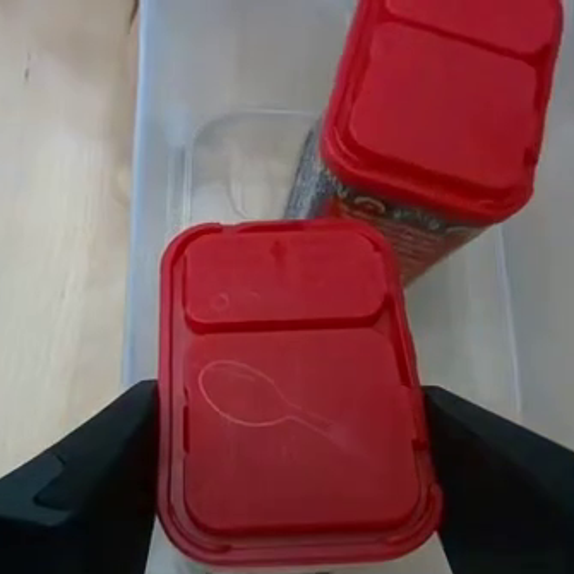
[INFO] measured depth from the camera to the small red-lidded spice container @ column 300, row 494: 3.4 inches.
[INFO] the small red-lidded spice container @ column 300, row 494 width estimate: 1.8 inches.
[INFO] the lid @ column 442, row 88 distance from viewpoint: 4.7 inches.
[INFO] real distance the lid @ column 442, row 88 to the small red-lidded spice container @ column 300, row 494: 3.6 inches.
